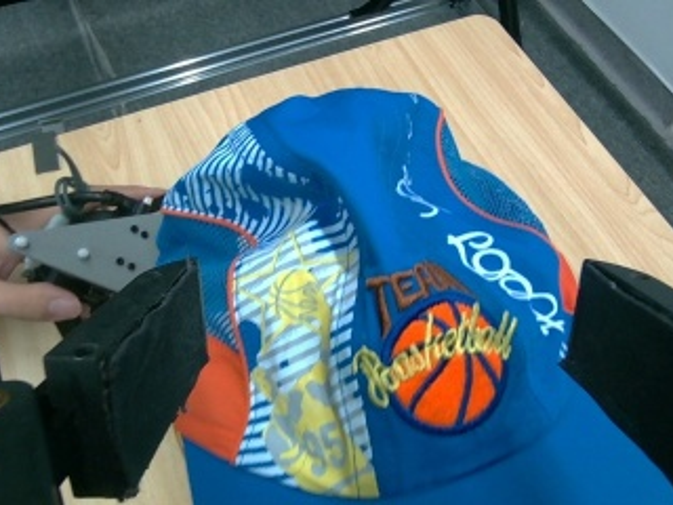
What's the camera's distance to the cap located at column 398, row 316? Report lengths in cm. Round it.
Its depth is about 11 cm.
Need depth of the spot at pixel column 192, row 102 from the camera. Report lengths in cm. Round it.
I'd estimate 48 cm.
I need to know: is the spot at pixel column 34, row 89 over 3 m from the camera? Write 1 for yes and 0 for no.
0
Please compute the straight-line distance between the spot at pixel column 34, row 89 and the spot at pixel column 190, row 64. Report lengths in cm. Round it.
Close to 42 cm.
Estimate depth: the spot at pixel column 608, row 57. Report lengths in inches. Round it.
It's about 54 in away.
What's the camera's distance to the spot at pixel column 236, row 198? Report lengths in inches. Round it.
Somewhere near 6 in.
